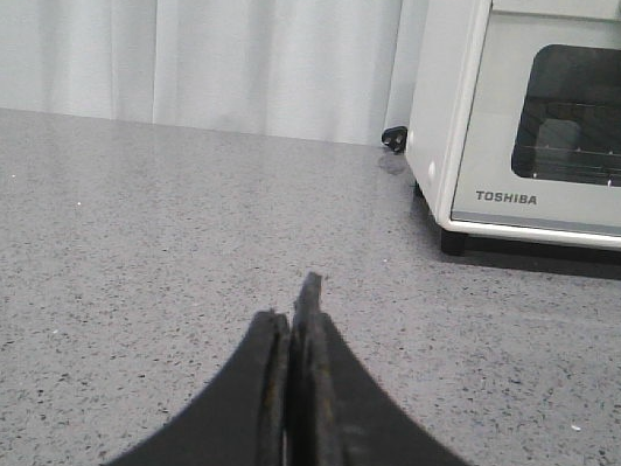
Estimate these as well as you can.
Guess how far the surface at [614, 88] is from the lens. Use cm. 37
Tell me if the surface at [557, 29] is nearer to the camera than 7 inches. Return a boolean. False
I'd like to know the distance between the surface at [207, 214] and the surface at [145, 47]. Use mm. 373
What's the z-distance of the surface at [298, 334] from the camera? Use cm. 12
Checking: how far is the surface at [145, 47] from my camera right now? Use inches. 29
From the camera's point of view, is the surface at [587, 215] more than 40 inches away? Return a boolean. False
